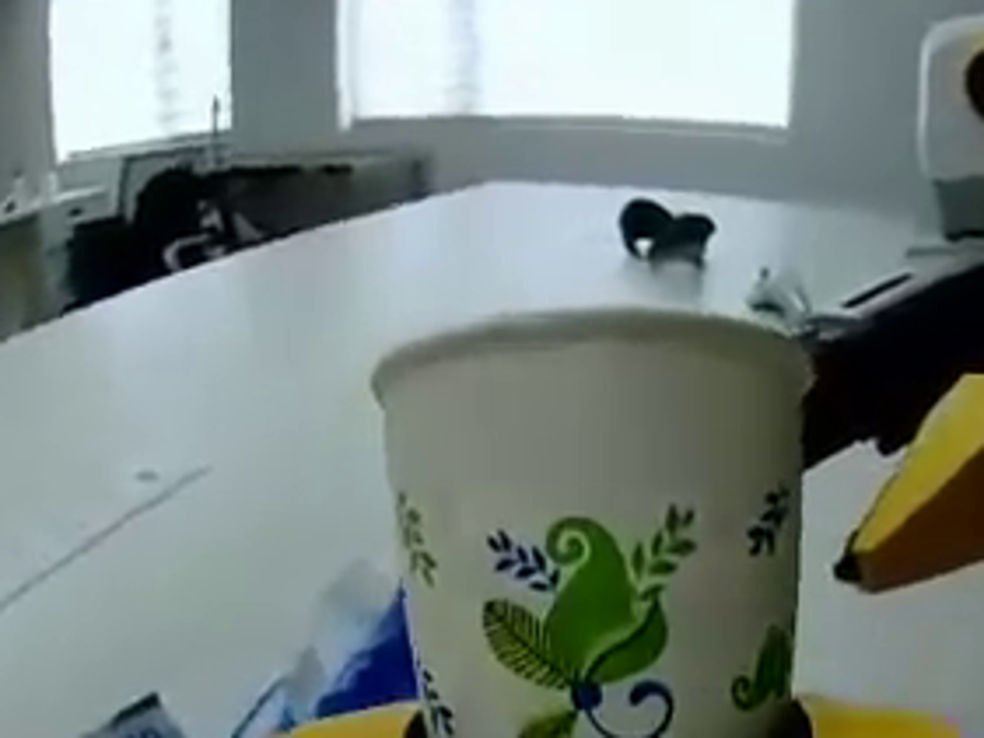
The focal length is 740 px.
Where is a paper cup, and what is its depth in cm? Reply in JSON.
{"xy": [593, 463], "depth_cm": 8.6}
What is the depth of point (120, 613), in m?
0.349
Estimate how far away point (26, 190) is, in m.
2.673
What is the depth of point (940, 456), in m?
0.111
